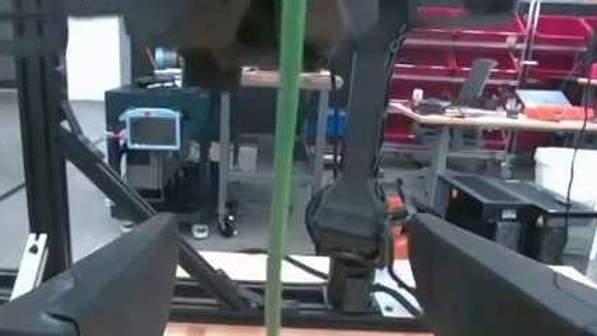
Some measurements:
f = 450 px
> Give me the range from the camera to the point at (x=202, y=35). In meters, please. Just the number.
0.13
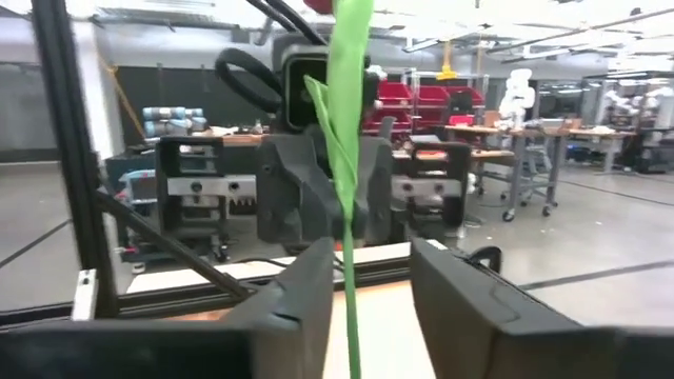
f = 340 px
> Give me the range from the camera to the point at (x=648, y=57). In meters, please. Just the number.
4.91
